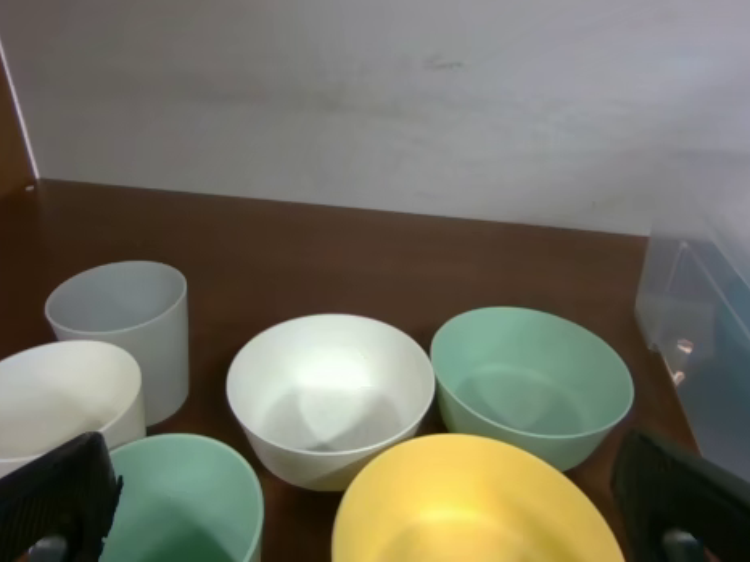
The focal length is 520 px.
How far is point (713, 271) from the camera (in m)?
0.287
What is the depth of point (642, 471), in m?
0.087
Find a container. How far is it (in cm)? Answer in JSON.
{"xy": [330, 385], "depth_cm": 35.3}
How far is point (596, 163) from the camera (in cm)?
56.8
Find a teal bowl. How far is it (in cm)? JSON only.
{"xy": [535, 382], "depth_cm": 36.6}
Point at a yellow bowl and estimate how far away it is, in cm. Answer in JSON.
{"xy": [456, 498], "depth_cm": 26.6}
